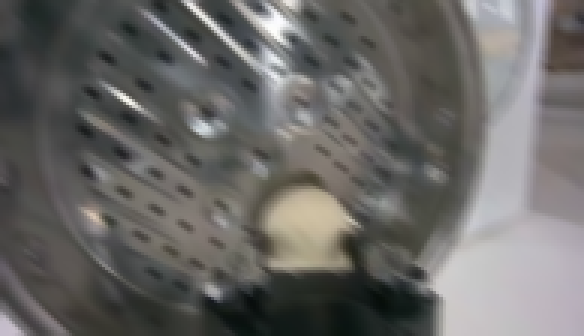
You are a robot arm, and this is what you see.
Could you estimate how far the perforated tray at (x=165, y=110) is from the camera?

206 millimetres, roughly.

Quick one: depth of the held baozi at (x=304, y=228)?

I'd say 224 millimetres.

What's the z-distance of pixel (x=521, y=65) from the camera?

Estimated at 515 millimetres.

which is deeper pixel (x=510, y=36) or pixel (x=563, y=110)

Pixel (x=563, y=110) is the more distant one.

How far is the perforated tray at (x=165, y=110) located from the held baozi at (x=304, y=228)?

Roughly 129 millimetres.

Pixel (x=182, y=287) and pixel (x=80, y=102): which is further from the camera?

Pixel (x=182, y=287) is farther.

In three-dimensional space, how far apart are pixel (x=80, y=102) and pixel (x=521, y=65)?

I'd say 638 millimetres.

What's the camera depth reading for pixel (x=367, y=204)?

Looks like 284 millimetres.

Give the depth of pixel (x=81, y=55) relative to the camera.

I'd say 178 millimetres.

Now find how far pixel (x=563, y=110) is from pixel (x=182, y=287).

They're about 1485 millimetres apart.

